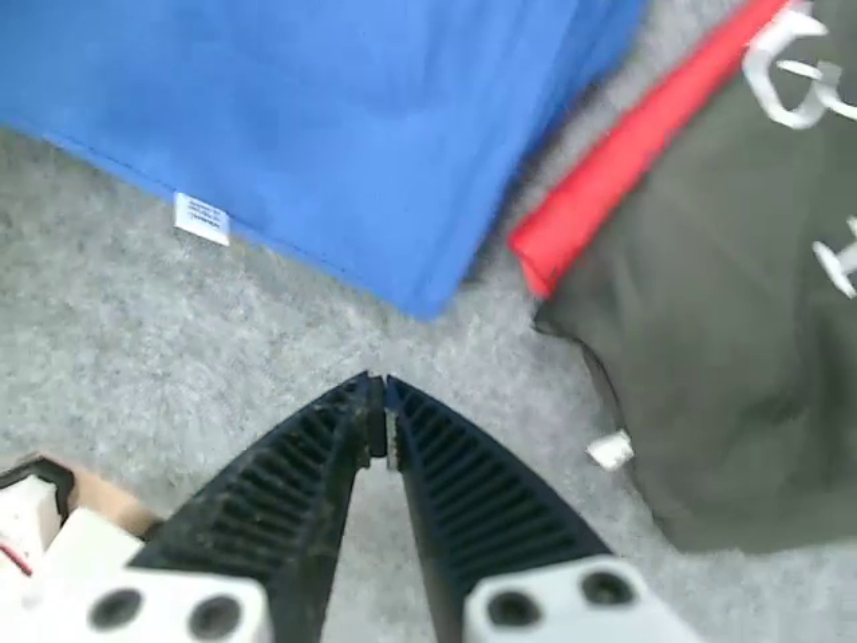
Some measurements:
[INFO] required jaw opening for the white label: 11 mm
[INFO] the dark shirt seen at (723, 335) range from camera: 178 mm
[INFO] camera range to the blue shirt seen at (335, 119): 194 mm
[INFO] true distance the red shirt seen at (630, 161) to the dark shirt seen at (723, 335): 60 mm
